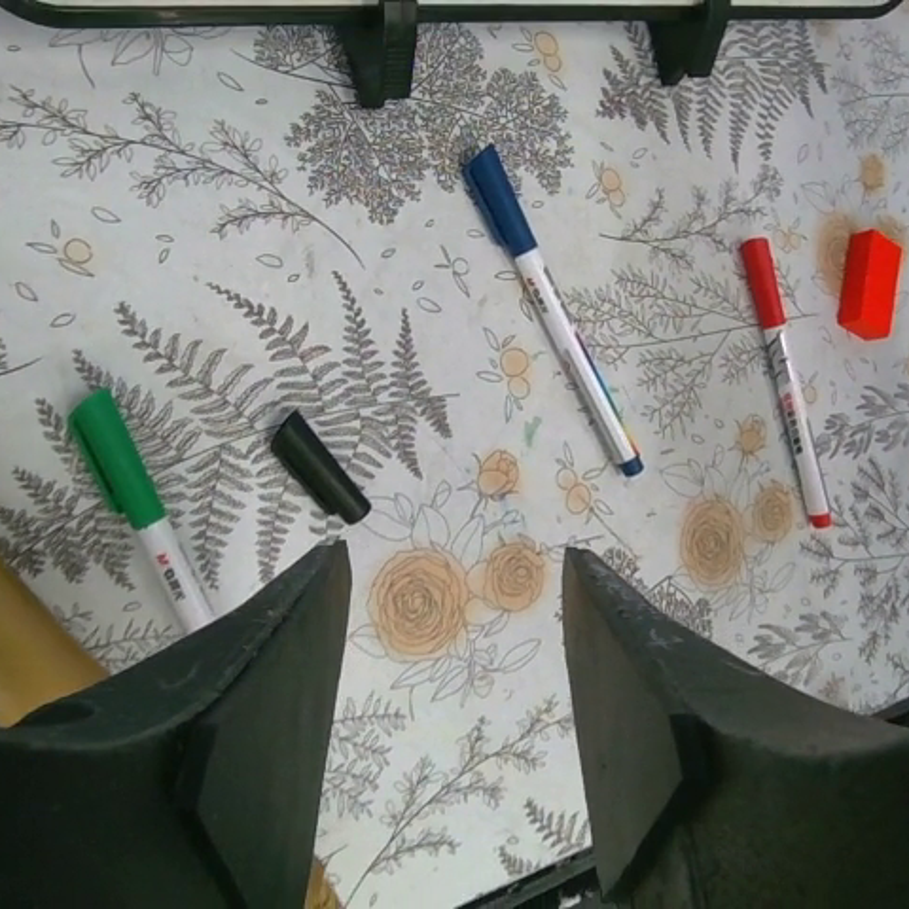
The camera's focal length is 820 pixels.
If you push the small black cap at (320, 466) sideways from its right side, as seen from the camera, does it move away from the gripper or toward the gripper? -> away from the gripper
If someone wrongly assumed the green marker at (137, 497) and the red marker at (786, 381) were equally far from the camera, would they underestimate or overestimate how big the red marker at (786, 381) is compared with the green marker at (137, 497)? -> underestimate
If x increases rightward in the image, is the image x of the red marker at (786, 381) minus the image x of the small black cap at (320, 466) positive or negative? -> positive
Counting pixel columns from the left edge, does the red marker at (786, 381) come after the middle column? -> yes
Which appears later when sweeping across the photo from left to right, the green marker at (137, 497) or the blue marker at (555, 324)? -> the blue marker
